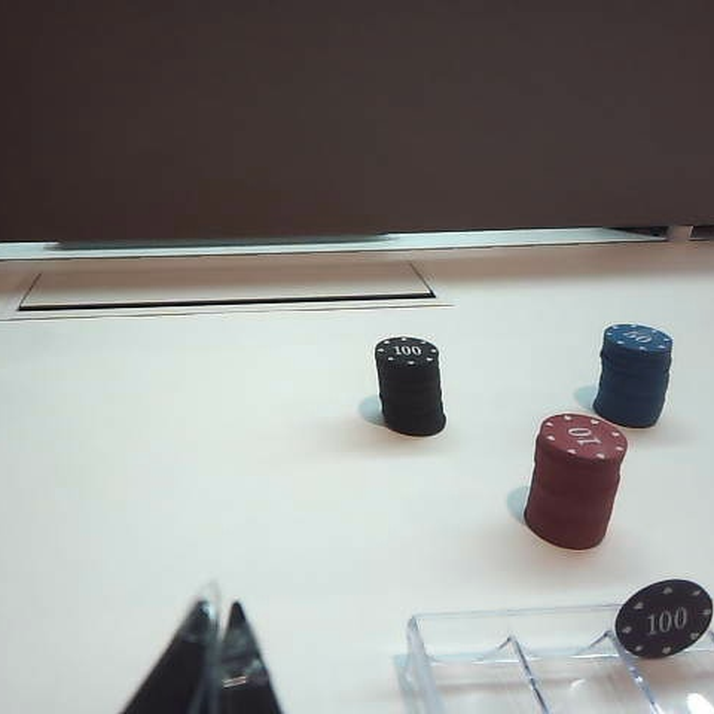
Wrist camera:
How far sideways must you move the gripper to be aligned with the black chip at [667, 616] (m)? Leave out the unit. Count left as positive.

-0.158

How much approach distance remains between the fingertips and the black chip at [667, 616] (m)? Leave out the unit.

0.119

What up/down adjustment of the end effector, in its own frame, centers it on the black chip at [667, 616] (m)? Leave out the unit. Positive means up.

-0.136

